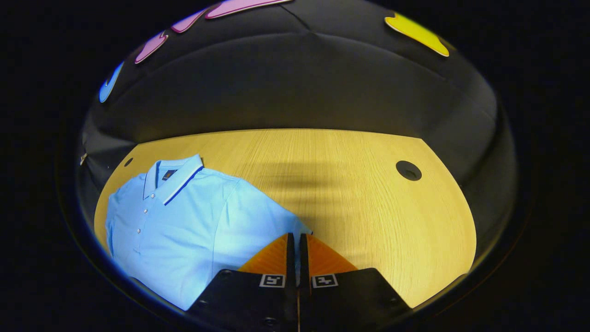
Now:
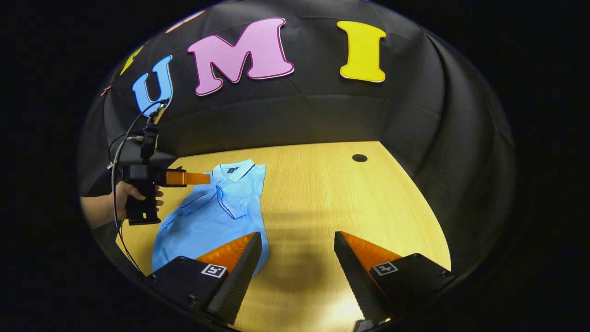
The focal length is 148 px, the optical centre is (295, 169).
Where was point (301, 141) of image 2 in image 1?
[298, 123]
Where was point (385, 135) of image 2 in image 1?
[432, 133]
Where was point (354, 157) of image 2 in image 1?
[399, 166]
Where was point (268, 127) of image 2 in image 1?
[235, 93]
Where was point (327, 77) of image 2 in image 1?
[366, 14]
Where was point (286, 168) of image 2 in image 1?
[257, 184]
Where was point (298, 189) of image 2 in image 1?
hidden
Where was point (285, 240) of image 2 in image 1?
out of view
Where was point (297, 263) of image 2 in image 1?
out of view
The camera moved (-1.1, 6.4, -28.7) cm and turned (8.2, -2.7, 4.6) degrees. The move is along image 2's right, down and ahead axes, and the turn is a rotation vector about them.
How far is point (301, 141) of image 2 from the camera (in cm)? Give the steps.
Match in image 1: (298, 123)
Lens distortion: too large to triangulate
Estimated depth ≈ 60.8 cm
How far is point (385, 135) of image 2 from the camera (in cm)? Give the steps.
Match in image 1: (432, 133)
Lens distortion: too large to triangulate
Estimated depth ≈ 54.6 cm
